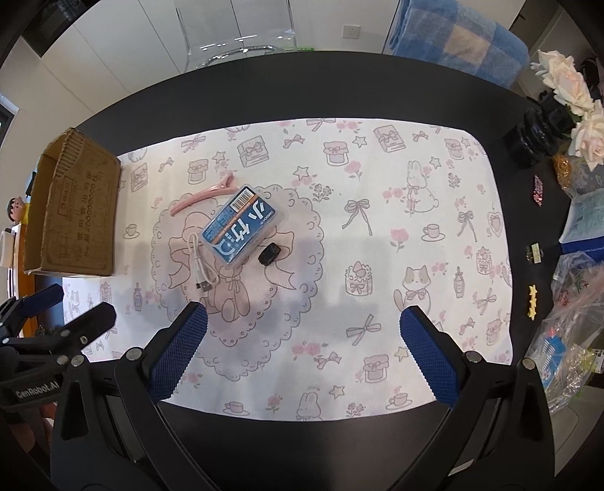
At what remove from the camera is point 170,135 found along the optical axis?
29.6 cm

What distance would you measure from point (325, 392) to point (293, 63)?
48.5 cm

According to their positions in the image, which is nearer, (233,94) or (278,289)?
(278,289)

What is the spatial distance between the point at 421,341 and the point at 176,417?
343mm

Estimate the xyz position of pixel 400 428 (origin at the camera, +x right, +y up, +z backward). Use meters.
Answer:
(0.131, -0.252, -0.213)

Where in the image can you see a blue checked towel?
(457, 42)

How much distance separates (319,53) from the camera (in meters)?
0.32

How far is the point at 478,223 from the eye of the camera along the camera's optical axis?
255mm

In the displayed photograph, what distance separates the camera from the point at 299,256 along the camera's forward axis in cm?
25.7

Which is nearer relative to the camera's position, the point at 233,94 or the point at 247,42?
the point at 233,94

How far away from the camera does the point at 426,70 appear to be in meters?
0.31

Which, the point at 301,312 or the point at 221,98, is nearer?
the point at 301,312

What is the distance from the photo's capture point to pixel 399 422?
216mm

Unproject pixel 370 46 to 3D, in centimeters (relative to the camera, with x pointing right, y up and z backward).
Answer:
(35.5, 101.5, -87.1)

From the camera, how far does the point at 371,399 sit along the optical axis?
22.5 centimetres

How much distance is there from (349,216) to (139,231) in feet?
0.94

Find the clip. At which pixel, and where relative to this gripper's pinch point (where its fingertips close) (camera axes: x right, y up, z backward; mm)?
(202,195), offset (-124, 90, -136)

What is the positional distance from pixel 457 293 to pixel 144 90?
0.66 m

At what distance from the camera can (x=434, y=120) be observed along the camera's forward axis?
0.28 meters
